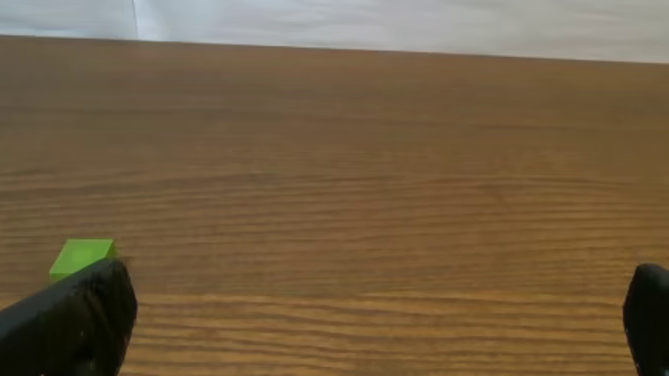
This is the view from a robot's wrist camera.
1. Looking at this frame, how far are the fingertips from the green cube near 83,252?
10.2 in.
